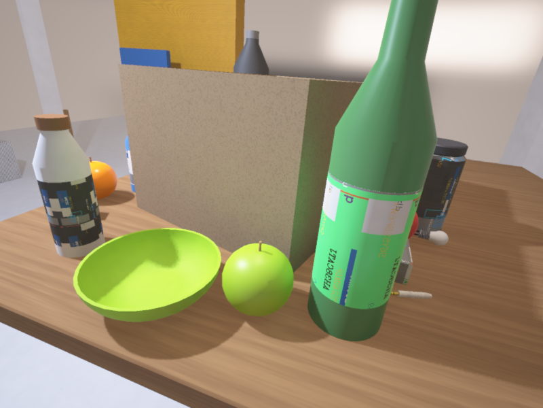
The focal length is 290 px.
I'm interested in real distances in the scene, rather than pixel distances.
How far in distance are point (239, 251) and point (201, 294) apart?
5.2cm

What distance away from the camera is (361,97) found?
0.207m

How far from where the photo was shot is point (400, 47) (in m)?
0.190

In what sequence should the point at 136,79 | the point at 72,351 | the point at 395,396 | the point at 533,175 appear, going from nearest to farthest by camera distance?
the point at 395,396
the point at 72,351
the point at 136,79
the point at 533,175

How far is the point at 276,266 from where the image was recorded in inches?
10.42

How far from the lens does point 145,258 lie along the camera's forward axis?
1.119ft

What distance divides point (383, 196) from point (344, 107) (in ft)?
0.559

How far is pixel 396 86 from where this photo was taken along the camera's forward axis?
192 millimetres

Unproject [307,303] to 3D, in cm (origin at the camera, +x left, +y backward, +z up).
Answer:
(-3.9, -30.5, -10.6)

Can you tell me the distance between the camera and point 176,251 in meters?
0.352

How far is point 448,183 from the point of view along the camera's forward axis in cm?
42.2

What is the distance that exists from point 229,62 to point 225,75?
1.636 metres

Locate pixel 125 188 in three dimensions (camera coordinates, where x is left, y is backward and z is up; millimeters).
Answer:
(285, -560, 31)

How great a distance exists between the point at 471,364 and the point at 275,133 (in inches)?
10.90

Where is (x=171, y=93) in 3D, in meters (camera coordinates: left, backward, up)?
(0.125, -0.357, 0.138)

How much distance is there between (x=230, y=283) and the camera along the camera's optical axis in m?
0.263

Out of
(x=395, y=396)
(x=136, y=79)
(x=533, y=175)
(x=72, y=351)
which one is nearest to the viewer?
(x=395, y=396)

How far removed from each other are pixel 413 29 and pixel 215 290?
29.0 centimetres

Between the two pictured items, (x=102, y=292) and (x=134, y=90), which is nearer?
(x=102, y=292)

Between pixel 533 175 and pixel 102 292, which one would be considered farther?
pixel 533 175

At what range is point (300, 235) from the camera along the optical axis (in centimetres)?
33.9

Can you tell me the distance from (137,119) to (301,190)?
0.272 metres
